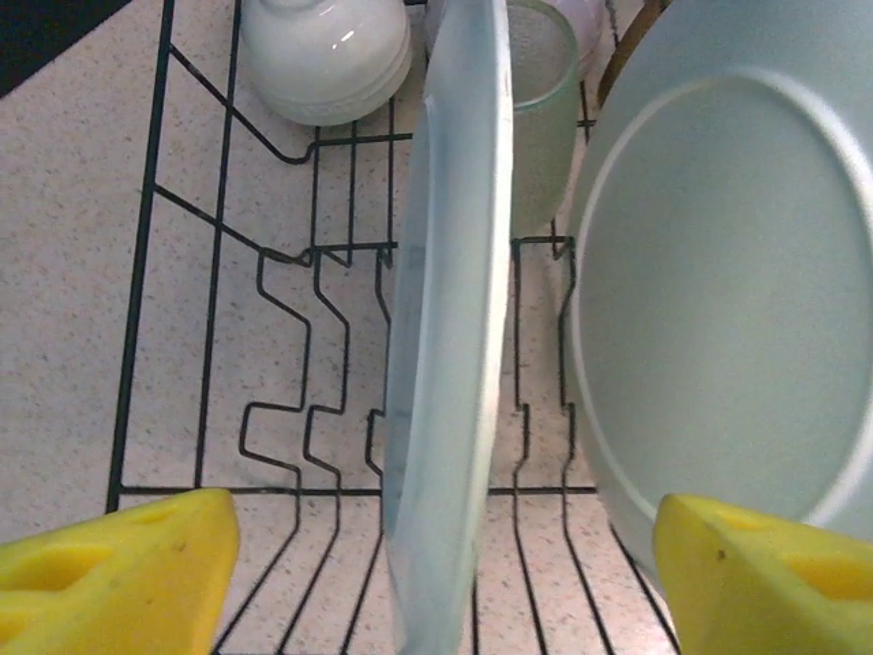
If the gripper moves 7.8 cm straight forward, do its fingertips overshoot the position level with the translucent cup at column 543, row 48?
No.
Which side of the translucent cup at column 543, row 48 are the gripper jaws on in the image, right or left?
left
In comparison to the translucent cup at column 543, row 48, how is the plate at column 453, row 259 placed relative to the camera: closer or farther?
closer
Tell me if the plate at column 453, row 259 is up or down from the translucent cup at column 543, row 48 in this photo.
down
